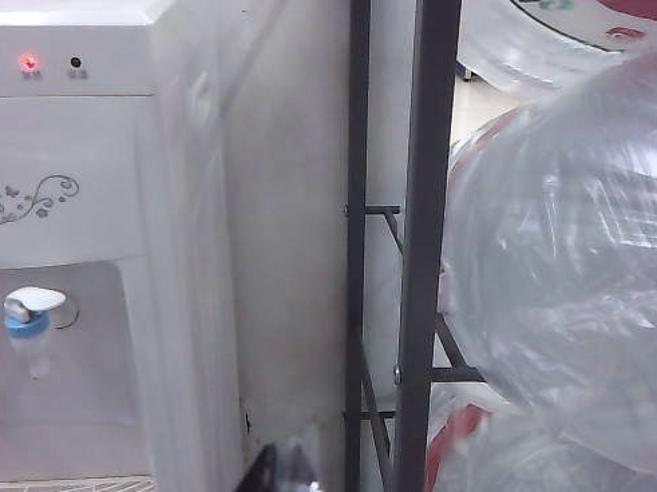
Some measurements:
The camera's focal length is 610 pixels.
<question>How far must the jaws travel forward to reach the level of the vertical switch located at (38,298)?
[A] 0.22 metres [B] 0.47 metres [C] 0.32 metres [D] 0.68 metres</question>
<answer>[A]</answer>
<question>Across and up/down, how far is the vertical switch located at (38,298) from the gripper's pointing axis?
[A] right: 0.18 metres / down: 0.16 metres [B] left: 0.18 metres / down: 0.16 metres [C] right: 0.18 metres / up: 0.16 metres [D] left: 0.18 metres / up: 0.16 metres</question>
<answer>[B]</answer>
